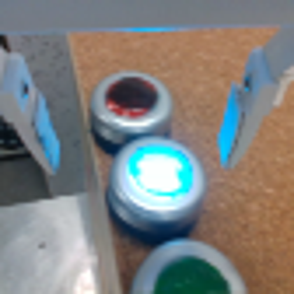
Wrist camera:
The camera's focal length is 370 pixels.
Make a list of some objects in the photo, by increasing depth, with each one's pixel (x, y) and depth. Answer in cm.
- silver button with green top: [180, 267]; 20.9 cm
- silver button with blue light: [155, 187]; 24.0 cm
- silver button with red top: [127, 106]; 28.5 cm
- silver metal plate: [43, 246]; 70.2 cm

